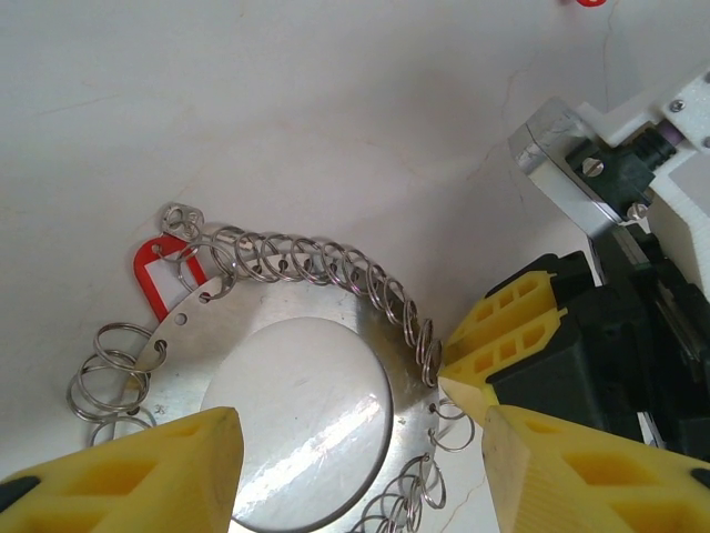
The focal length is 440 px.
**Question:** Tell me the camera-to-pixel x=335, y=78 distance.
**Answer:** approximately 8.2 in

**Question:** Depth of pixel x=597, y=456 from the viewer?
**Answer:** approximately 2.8 in

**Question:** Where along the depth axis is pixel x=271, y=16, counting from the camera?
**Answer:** approximately 7.7 in

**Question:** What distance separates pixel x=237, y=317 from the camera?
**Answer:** approximately 6.8 in

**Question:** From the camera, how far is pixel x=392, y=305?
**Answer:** approximately 8.0 in

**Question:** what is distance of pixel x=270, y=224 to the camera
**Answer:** approximately 7.2 in

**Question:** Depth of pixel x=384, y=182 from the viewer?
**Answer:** approximately 8.5 in

